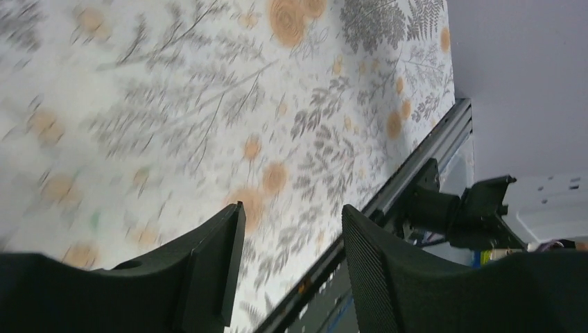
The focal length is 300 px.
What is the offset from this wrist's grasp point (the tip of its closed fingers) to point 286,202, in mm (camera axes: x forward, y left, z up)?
(138, 7, -12)

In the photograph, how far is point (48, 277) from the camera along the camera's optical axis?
3.8 centimetres

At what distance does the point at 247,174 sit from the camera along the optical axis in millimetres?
251

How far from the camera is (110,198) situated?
182 millimetres

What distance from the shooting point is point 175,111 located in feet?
0.669

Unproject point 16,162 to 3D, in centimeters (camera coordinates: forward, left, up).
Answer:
(15.1, 14.2, 0.4)

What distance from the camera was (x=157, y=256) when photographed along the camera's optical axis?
0.266 feet

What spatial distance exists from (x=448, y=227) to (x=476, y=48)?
1.243 ft

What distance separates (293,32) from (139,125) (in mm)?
159

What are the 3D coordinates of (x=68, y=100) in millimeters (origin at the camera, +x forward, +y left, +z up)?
(162, 125, 38)

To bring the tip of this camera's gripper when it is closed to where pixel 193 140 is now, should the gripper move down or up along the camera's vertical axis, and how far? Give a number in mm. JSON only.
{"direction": "up", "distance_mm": 40}

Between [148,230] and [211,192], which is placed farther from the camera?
[211,192]

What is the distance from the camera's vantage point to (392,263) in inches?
2.91

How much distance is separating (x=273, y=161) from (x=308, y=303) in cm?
16.8

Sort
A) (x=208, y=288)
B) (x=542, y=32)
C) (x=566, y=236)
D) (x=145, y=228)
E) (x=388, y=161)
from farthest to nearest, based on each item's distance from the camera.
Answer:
(x=542, y=32), (x=388, y=161), (x=566, y=236), (x=145, y=228), (x=208, y=288)

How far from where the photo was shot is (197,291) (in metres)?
0.082

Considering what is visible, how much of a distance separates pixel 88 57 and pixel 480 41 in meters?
0.635

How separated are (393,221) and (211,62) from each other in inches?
12.98

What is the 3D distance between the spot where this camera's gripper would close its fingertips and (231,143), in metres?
0.108

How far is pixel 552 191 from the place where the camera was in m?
0.306

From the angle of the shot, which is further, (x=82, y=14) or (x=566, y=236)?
(x=566, y=236)

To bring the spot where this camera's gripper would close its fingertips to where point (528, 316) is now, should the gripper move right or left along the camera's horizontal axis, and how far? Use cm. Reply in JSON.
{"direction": "right", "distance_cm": 3.0}

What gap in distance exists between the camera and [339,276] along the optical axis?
1.190 ft

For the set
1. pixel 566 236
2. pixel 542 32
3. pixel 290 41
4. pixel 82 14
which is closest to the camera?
pixel 82 14

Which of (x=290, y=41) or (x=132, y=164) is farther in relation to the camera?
(x=290, y=41)

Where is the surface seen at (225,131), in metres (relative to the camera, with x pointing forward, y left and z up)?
(0.232, 0.055, 0.030)

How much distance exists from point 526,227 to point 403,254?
333mm
